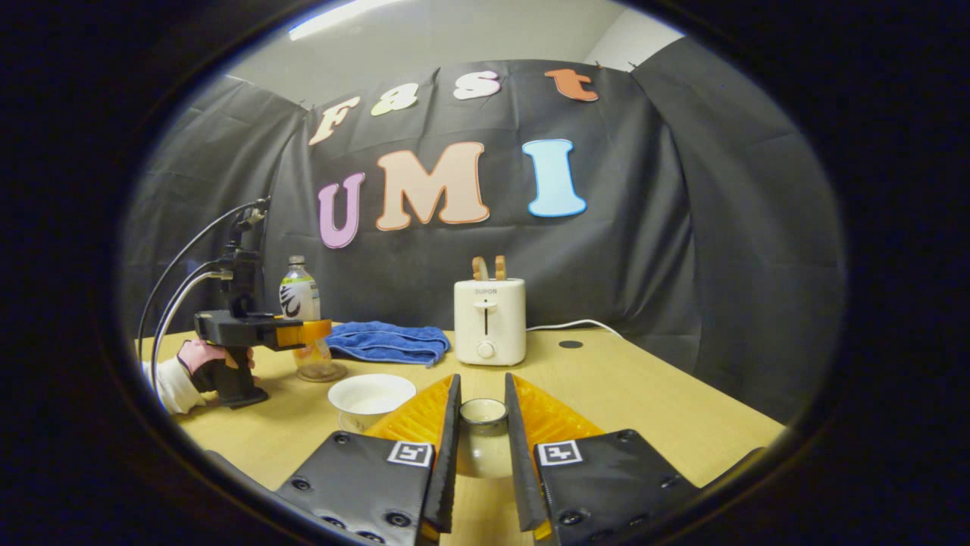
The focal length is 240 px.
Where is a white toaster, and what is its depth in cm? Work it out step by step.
Pixel: (489, 300)
Edge pixels: (454, 322), (525, 322)
Apparent span = 525 − 454 = 71 px
True span ≈ 13.2 cm
Distance = focal length × true span / apparent span = 240 × 13.2 / 71 = 44.6 cm
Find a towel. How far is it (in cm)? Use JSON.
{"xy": [379, 342], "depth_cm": 46.8}
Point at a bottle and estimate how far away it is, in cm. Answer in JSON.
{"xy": [298, 287], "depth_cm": 27.9}
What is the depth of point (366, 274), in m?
0.81
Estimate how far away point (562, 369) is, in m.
0.40
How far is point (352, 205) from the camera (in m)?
0.80
